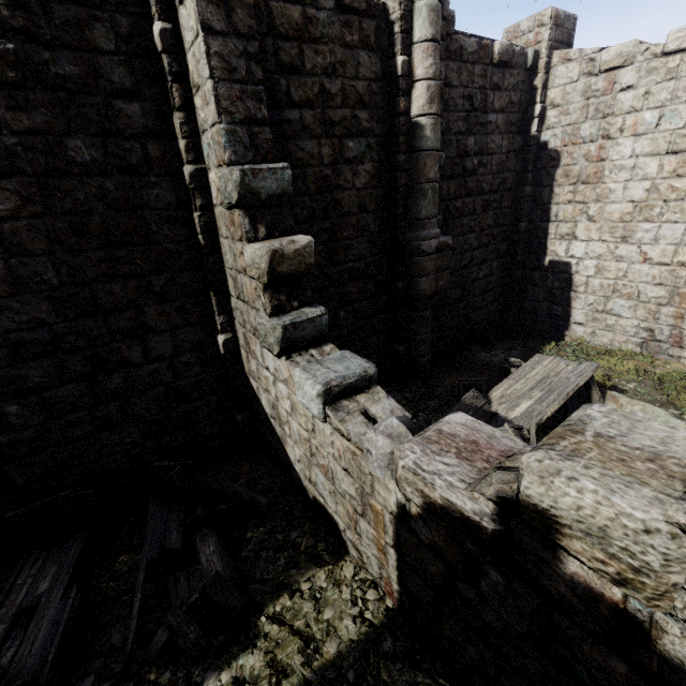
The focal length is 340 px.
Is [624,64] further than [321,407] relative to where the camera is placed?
Yes

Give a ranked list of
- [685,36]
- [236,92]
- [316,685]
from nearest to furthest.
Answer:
[316,685] < [236,92] < [685,36]

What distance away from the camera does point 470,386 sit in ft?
25.6

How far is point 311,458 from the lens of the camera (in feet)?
15.3

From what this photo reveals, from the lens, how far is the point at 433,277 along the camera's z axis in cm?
795

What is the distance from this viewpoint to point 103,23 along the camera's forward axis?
4367 mm

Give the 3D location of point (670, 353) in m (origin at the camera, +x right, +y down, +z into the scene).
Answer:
(8.10, 0.25, 8.48)

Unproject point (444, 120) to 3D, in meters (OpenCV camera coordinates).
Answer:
(2.34, -5.13, 7.91)

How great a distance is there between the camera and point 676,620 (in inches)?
58.4

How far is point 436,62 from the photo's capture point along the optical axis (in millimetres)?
6695

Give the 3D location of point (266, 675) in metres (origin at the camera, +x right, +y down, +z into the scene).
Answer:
(-0.75, 3.24, 3.34)

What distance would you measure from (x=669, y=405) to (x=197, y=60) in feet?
32.5

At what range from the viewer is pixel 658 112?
24.7 feet

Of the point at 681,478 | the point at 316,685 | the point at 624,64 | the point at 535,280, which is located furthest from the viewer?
the point at 535,280

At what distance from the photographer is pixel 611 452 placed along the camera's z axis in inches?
70.4

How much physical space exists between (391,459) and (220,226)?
4.35 m

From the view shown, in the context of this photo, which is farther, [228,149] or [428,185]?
[428,185]

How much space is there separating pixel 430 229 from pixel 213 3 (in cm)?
526

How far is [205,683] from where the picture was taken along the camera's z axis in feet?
10.9

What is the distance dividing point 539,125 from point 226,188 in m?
9.34

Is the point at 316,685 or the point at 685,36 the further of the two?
the point at 685,36

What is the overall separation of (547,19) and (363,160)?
21.4 ft

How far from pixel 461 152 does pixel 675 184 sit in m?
4.69
